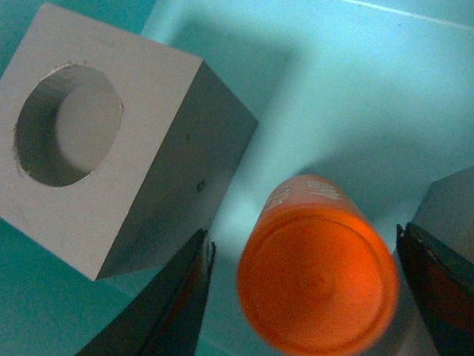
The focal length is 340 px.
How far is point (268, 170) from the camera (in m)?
0.197
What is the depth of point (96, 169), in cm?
12.9
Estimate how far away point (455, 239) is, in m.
0.100
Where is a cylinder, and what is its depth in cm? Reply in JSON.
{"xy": [317, 275], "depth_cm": 9.0}
